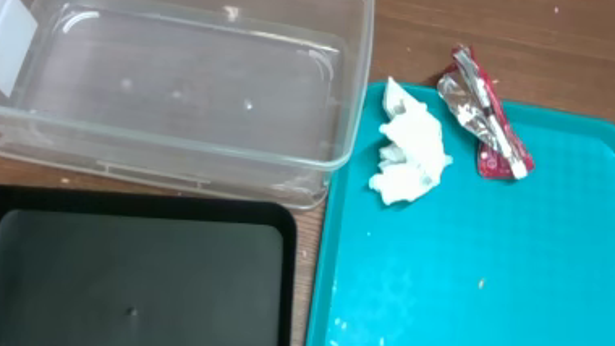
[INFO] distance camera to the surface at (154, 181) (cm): 48
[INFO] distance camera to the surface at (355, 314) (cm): 45
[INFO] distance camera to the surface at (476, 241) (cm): 48
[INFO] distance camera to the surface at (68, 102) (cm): 50
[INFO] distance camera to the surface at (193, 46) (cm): 53
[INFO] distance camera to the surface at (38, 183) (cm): 47
